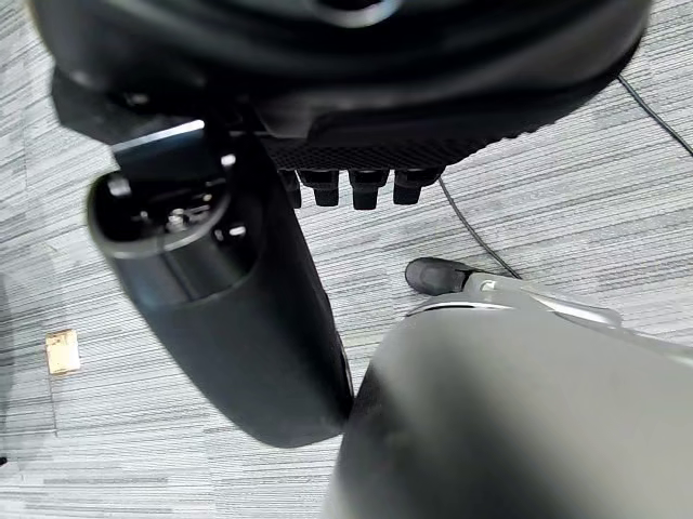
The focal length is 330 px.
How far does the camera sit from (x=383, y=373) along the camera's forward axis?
0.105 meters

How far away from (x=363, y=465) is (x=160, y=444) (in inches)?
35.35

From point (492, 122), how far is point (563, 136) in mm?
635

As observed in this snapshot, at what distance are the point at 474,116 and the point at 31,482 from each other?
139.3 centimetres

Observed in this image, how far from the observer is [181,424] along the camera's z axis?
758 millimetres

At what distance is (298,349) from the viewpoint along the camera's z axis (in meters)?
0.073

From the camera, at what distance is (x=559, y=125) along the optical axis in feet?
1.842

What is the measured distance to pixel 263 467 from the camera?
0.695 metres

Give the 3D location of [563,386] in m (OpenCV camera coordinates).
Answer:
(0.057, 0.030, 0.085)

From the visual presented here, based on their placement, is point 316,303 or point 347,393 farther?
point 347,393

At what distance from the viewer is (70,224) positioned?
35.95 inches

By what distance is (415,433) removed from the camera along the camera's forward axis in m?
0.079

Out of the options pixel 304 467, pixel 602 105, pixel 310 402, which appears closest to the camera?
pixel 310 402

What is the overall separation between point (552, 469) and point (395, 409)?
36mm

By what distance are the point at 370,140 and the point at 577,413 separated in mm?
78

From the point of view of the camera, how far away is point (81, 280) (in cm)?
88.5

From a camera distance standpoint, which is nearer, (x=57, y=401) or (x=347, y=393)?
(x=347, y=393)

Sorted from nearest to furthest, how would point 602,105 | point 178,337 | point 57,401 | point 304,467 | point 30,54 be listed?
point 178,337, point 602,105, point 304,467, point 57,401, point 30,54

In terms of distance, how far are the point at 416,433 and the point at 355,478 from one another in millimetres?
19

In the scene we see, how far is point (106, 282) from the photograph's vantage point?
854mm

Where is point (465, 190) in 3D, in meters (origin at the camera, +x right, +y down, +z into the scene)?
(0.219, -0.145, 0.598)

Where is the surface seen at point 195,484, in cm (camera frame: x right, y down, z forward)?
(-33.9, 48.8, 73.9)

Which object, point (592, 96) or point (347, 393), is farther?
point (347, 393)
